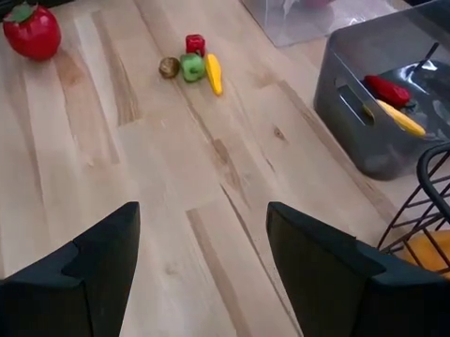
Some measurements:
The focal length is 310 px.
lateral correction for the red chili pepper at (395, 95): right
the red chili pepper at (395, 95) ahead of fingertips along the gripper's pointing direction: 239mm
